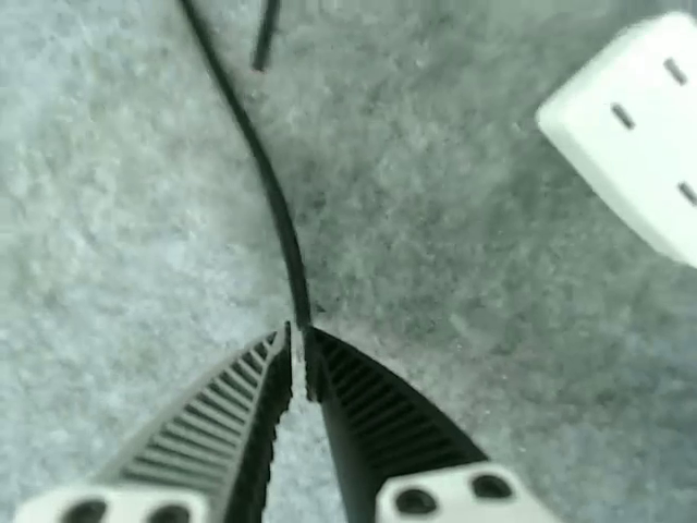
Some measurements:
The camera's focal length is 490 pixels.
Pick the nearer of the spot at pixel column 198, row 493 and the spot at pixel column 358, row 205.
the spot at pixel column 198, row 493
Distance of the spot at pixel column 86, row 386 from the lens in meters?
0.140 m
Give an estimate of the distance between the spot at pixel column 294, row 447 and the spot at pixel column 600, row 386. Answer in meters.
0.078 m
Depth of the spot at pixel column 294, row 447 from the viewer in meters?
0.133 m
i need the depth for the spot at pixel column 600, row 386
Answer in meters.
0.120 m
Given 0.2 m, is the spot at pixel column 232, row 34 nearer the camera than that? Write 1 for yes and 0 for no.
1
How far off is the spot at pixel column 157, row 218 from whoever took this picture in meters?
0.128 m
